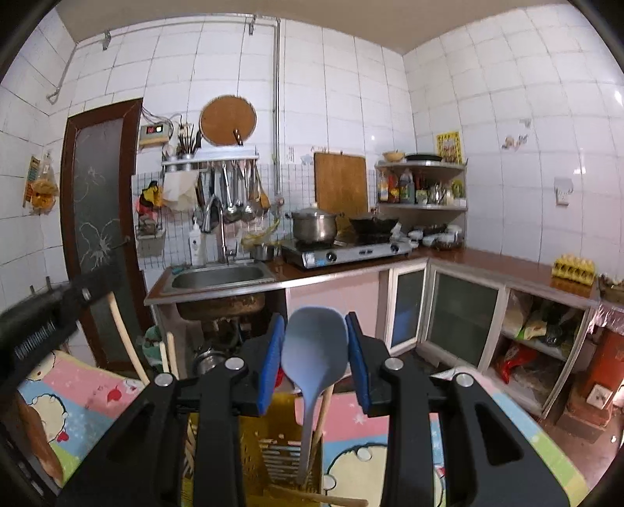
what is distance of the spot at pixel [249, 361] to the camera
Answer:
~0.08m.
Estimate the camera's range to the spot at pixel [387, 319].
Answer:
~1.32m.
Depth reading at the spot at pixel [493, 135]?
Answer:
~1.22m.
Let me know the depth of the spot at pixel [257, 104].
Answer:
~1.34m.
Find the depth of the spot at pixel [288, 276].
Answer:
~1.08m.
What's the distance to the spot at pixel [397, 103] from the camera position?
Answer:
~1.79m.
